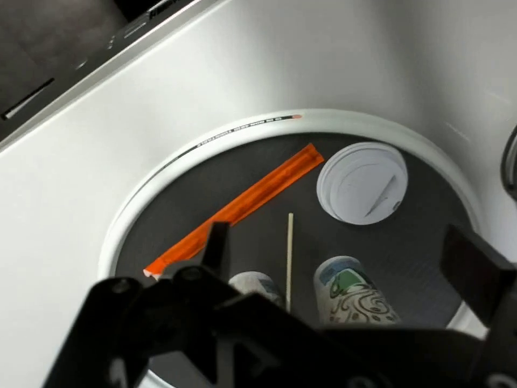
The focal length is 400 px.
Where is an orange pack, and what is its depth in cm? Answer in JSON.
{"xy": [307, 159], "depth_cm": 37.7}
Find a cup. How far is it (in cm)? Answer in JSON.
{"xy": [350, 299], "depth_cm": 36.9}
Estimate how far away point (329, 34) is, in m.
0.342
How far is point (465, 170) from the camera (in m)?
0.430
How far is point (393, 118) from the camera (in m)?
0.388
